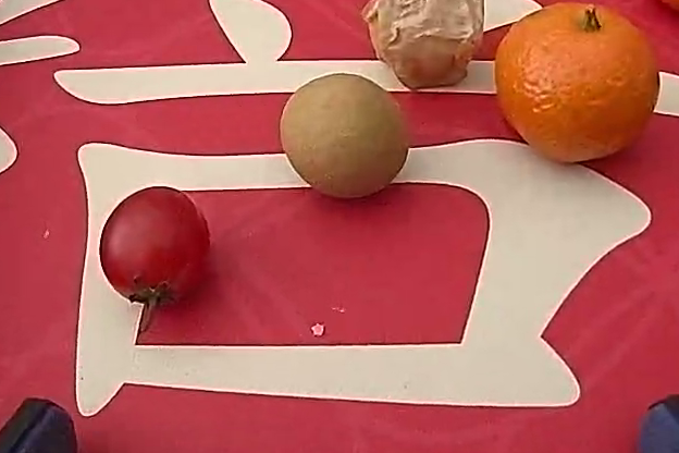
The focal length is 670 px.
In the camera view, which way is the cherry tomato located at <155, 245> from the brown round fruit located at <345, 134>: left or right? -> left
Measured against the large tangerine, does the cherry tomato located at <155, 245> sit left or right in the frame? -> left
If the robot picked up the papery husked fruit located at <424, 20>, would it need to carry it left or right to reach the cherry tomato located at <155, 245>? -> left
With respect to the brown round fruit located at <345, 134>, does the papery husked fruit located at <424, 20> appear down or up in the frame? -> up
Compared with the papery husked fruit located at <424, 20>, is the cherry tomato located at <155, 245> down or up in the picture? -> down
